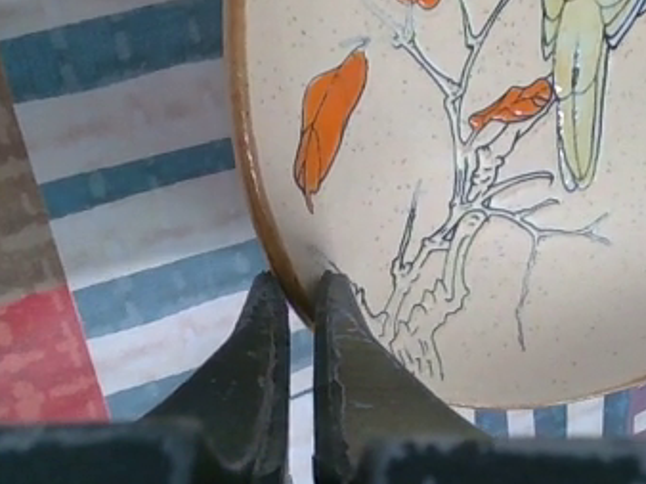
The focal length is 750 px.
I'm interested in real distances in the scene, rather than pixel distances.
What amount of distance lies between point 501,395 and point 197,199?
0.088 meters

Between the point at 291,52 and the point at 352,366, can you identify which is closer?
the point at 352,366

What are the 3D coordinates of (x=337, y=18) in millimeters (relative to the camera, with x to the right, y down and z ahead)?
(3, -41, 134)

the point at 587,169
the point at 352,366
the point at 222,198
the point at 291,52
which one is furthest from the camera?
the point at 587,169

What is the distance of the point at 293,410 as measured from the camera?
7.31 inches

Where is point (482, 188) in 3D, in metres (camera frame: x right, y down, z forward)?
(0.036, -0.012, 0.169)

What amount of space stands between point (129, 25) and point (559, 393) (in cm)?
13.4

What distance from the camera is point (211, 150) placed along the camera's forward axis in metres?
0.152

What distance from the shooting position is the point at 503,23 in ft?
0.499

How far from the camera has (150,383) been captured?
0.167m

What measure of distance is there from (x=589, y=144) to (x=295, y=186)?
3.09 inches

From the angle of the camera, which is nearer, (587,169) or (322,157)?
(322,157)

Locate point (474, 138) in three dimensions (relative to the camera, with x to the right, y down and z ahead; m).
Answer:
(0.033, -0.023, 0.162)

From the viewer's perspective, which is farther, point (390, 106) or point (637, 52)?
point (637, 52)

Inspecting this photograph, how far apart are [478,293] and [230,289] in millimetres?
58

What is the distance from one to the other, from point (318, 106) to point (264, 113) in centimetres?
1.1

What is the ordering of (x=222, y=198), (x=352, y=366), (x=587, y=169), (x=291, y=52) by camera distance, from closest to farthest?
(x=352, y=366) → (x=291, y=52) → (x=222, y=198) → (x=587, y=169)

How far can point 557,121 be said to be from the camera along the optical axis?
0.169 metres

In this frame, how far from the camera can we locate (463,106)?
6.19 inches

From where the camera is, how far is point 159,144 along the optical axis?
0.484 ft

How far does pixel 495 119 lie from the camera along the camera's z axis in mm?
162

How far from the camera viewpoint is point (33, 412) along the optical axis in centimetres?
15.8

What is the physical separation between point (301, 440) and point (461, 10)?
4.37 inches
